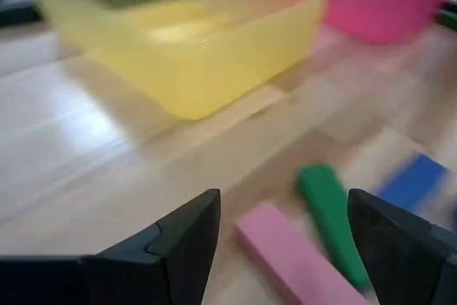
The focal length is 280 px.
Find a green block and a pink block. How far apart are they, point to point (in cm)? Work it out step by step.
Green block: pixel (322, 189), depth ≈ 16.6 cm
Pink block: pixel (312, 284), depth ≈ 13.7 cm
Gap across the image ≈ 4.5 cm
Depth gap = 16.6 - 13.7 = 2.9 cm
Total distance = sqrt(gap across the image^2 + depth gap^2) = sqrt(4.5^2 + 2.9^2) = 5.4 cm
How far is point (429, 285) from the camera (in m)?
0.063
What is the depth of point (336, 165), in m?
0.199
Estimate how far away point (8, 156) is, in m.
0.180
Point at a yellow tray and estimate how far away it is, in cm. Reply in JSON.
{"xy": [195, 51], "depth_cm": 17.5}
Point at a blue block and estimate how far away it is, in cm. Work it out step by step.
Pixel: (415, 179)
Opposite edges: (399, 169), (426, 196)
Size in the image = sqrt((426 - 399)^2 + (196 - 169)^2) = 38 px
Physical size ≈ 2.3 cm
Depth = focal length * physical size / size in the image = 280 * 2.3 / 38 = 16.9 cm
